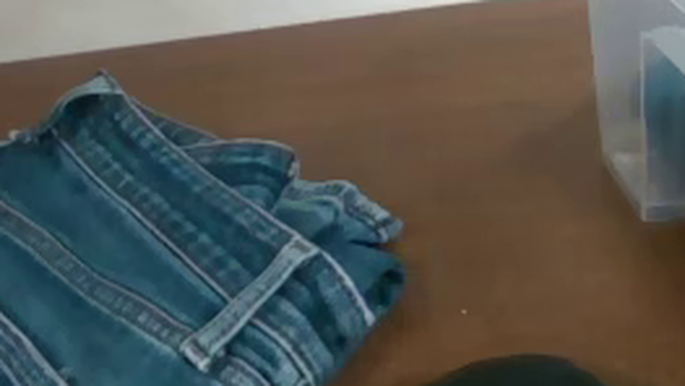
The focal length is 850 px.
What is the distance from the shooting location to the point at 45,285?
0.33 metres

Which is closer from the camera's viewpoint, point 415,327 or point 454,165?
point 415,327

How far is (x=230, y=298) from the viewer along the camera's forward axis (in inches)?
12.41

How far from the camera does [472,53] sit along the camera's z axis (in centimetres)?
54.8

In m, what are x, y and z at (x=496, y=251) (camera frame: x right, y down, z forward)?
(0.068, 0.026, 0.381)

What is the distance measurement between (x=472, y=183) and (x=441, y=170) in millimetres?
20

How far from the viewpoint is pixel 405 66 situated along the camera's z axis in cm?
54.7

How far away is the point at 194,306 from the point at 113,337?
0.101 feet

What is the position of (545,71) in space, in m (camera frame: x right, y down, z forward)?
(0.123, -0.074, 0.513)

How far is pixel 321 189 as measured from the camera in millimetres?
390

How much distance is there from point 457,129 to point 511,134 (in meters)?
0.03

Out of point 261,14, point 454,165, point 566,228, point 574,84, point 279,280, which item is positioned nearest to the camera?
point 279,280

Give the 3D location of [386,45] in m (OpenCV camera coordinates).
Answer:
(0.030, -0.101, 0.574)

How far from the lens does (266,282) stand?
316mm

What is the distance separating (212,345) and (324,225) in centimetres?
8.3

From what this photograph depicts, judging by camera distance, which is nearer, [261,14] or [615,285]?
[615,285]

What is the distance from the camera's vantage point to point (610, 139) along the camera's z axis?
409 mm

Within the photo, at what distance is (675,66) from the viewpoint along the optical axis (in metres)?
0.29

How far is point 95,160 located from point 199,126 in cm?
12.8

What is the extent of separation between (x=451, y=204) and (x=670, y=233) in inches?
3.94

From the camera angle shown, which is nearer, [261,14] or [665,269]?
[665,269]

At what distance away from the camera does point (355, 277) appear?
33.8cm

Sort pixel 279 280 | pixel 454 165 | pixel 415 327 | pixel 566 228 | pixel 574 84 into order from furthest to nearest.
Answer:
pixel 574 84 > pixel 454 165 > pixel 566 228 > pixel 415 327 > pixel 279 280
